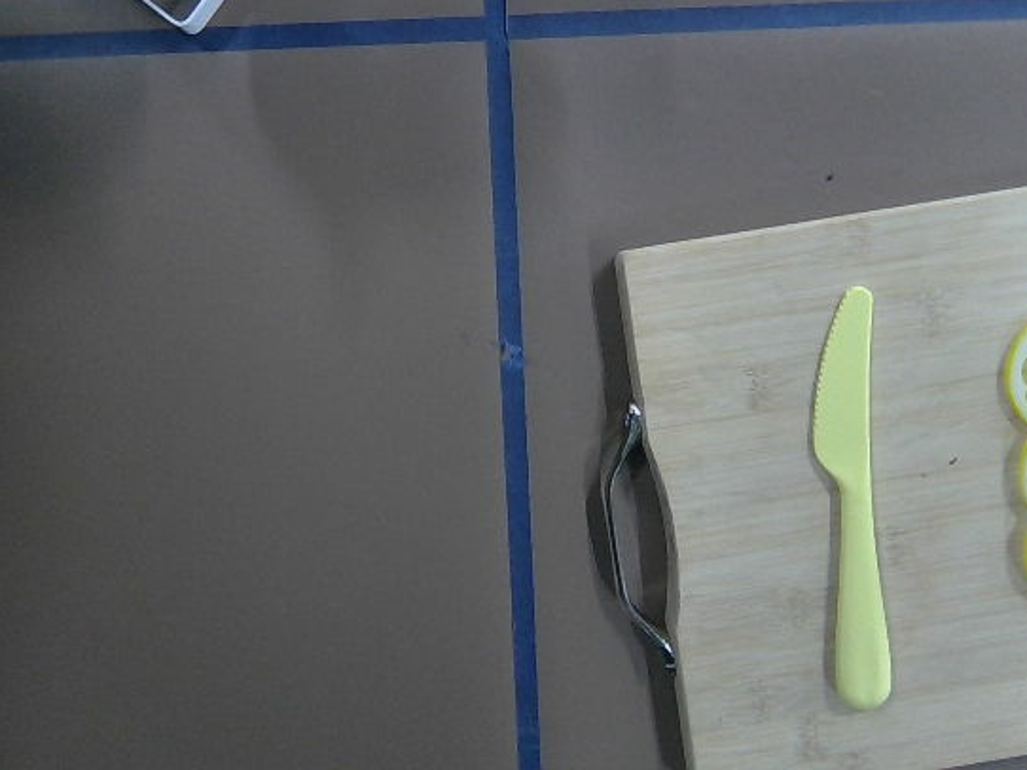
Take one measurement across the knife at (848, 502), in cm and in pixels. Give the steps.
True span ≈ 17.1 cm
Edge pixels: (838, 303), (859, 708)
Span in the image = √((859 − 838)² + (708 − 303)²) = 406 px
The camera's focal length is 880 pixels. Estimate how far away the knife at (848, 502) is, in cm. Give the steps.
Depth = focal length × true span ÷ span in the image = 880 × 17.1 ÷ 406 = 37.1 cm
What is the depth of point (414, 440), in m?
0.373
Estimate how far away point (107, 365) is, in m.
0.367
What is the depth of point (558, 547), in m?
0.377
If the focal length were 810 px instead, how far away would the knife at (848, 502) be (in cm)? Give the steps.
Depth = focal length × true span ÷ span in the image = 810 × 17.1 ÷ 406 = 34.1 cm
